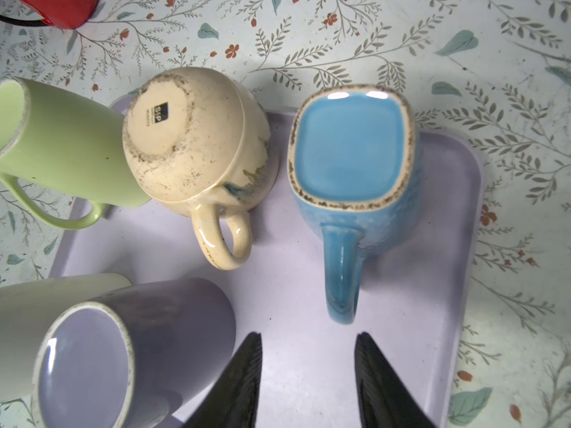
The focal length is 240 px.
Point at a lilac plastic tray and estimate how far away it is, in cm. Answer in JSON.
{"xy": [404, 296], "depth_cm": 17.4}
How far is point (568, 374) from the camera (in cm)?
14.6
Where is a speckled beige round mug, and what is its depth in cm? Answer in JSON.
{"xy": [197, 137], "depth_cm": 13.8}
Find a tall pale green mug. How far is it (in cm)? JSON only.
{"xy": [64, 144], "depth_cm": 17.4}
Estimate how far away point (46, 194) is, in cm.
30.0
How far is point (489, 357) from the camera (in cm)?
15.7
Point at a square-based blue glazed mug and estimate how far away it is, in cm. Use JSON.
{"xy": [349, 148], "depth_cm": 9.6}
